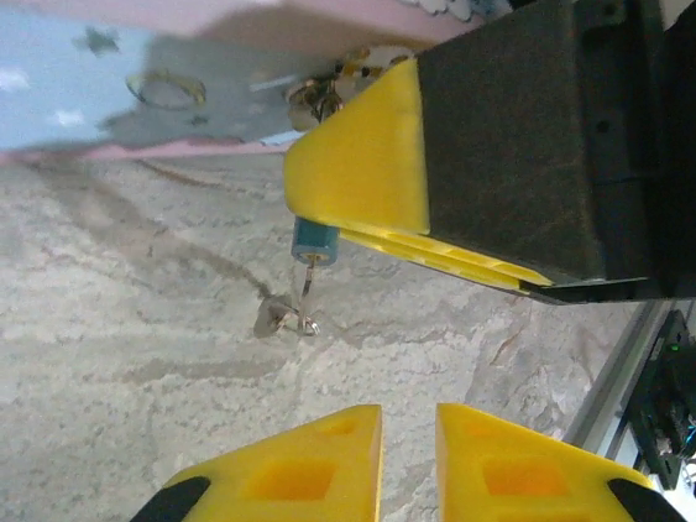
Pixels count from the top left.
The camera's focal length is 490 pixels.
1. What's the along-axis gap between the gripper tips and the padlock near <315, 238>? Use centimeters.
3.5 cm
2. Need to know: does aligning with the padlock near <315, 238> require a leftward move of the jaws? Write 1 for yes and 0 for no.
1
